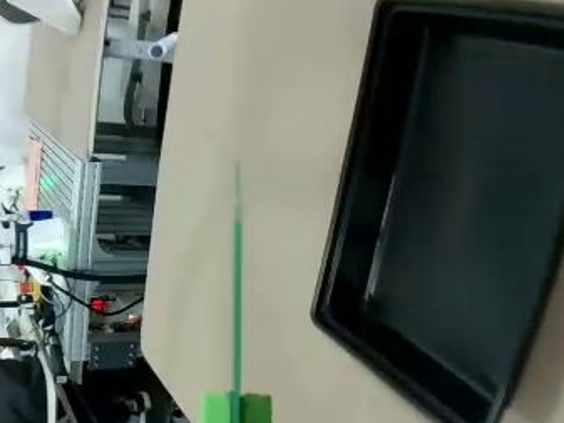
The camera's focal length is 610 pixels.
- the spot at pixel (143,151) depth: 195.2 cm
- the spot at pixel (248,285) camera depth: 47.0 cm
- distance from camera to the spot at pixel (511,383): 23.6 cm
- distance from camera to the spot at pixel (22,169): 224.2 cm
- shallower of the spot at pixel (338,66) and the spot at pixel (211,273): the spot at pixel (338,66)
